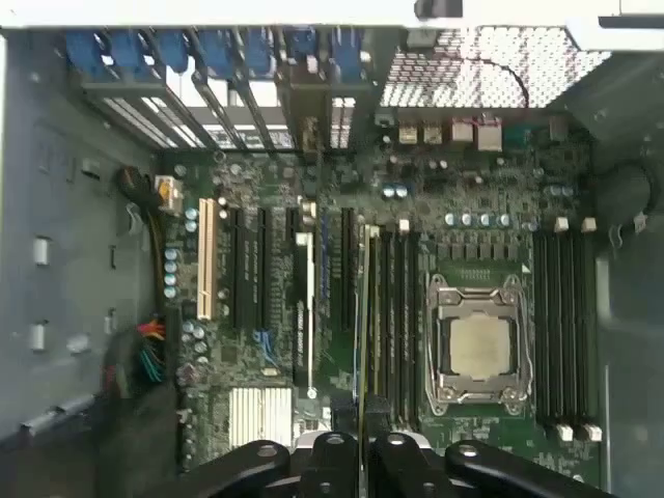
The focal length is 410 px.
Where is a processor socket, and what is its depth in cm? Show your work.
Position in the image: (478, 362)
Edges: (478, 288), (478, 403)
Span in pixels = 403 - 288 = 115 px
True span ≈ 8.2 cm
Depth = focal length * true span / span in pixels = 410 * 8.2 / 115 = 29.2 cm
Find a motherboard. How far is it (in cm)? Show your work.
Position in the image: (413, 277)
Edges: (181, 318), (593, 304)
Span in pixels = sqrt((593 - 181)^2 + (318 - 304)^2) = 412 px
True span ≈ 30.4 cm
Depth = focal length * true span / span in pixels = 410 * 30.4 / 412 = 30.3 cm
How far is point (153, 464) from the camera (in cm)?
23.9
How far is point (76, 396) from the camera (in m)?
0.209
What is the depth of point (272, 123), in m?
0.254
